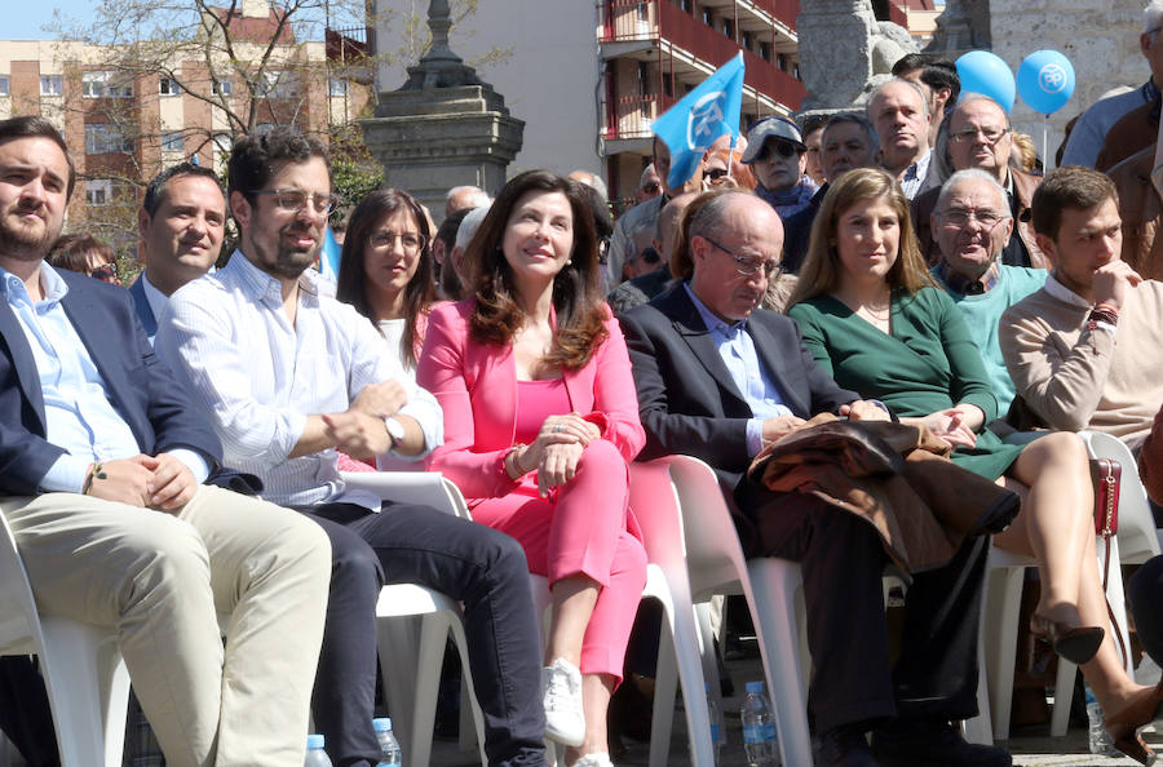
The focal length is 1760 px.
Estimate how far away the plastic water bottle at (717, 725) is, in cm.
523.0
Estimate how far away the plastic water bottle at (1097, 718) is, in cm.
516.0
